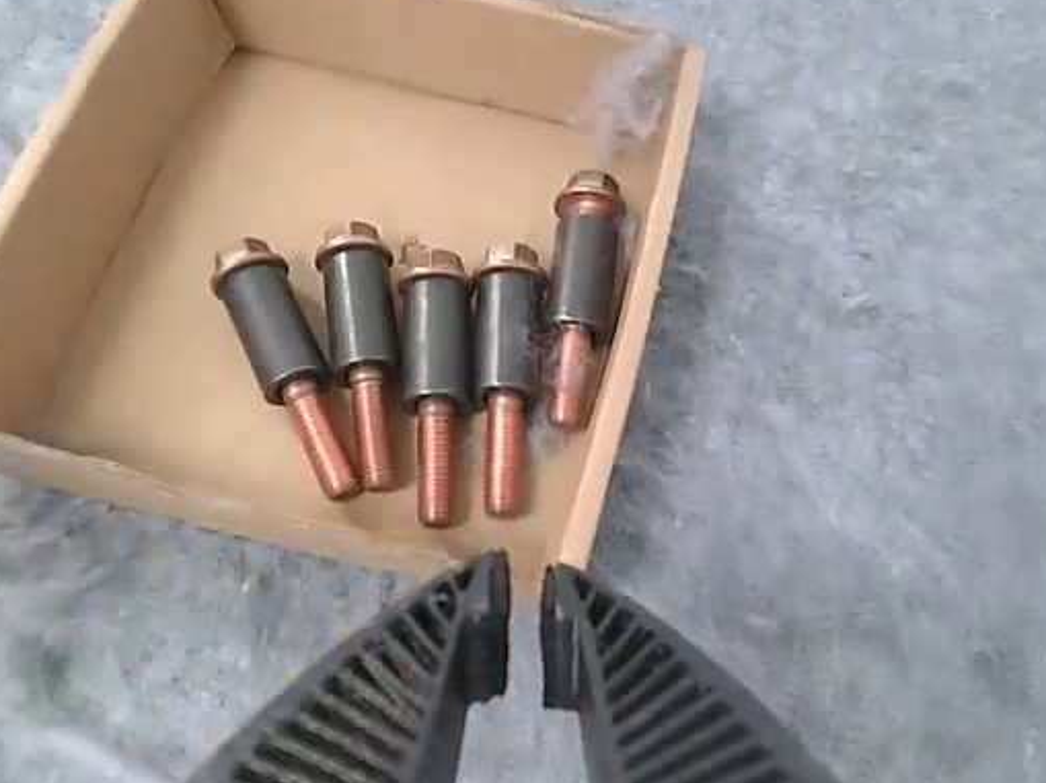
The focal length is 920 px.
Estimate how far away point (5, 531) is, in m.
0.252
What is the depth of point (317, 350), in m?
0.270
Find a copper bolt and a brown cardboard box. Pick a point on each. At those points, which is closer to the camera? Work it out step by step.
Copper bolt: at (436, 426), depth ≈ 26.5 cm
Brown cardboard box: at (266, 91), depth ≈ 32.6 cm
Depths: 26.5 < 32.6
Closer to the camera: copper bolt
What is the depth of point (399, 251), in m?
0.304
